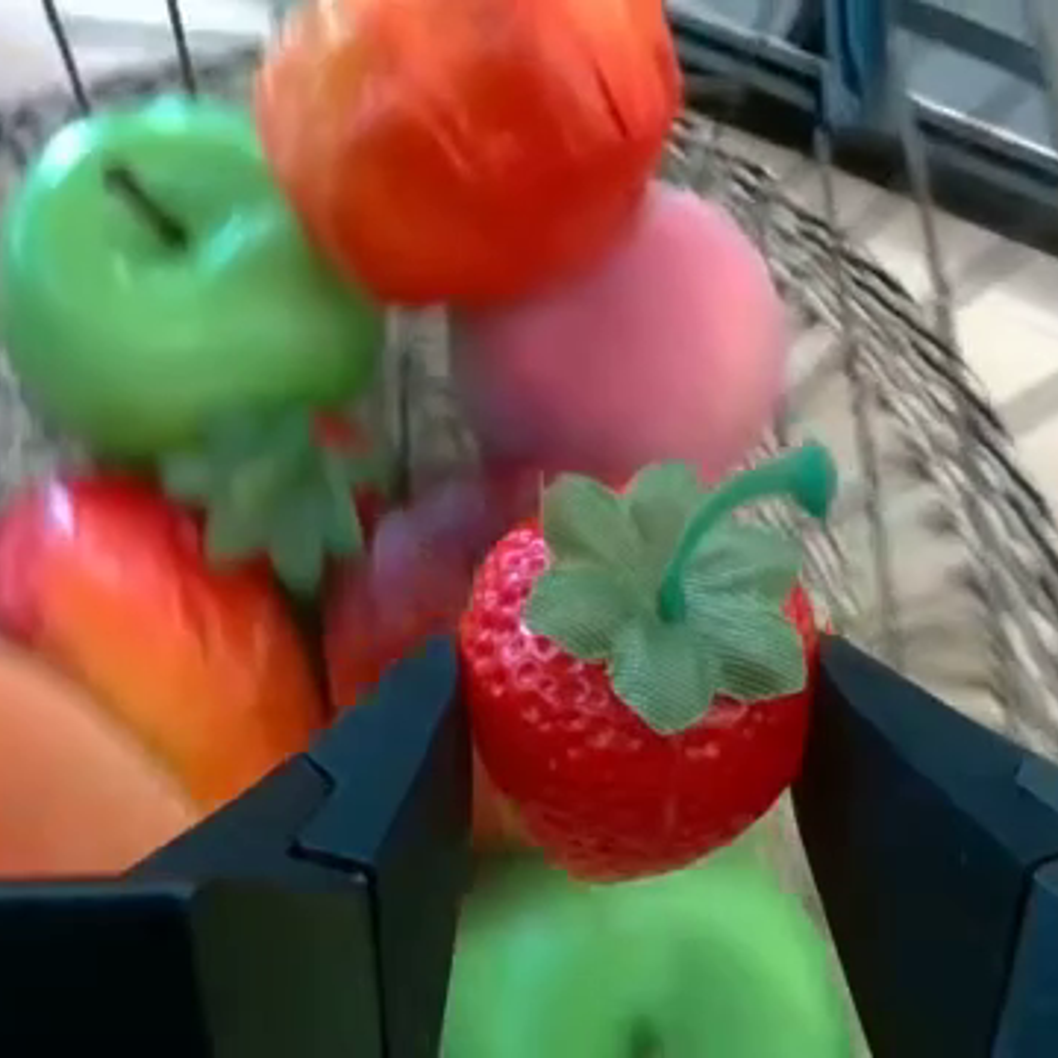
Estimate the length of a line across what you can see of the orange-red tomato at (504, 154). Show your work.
Actual span ≈ 7.0 cm
Edge pixels: (265, 154), (659, 154)
Span in pixels = 659 - 265 = 394 px
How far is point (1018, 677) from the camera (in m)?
0.270
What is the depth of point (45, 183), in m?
0.191
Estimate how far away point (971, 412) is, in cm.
29.1
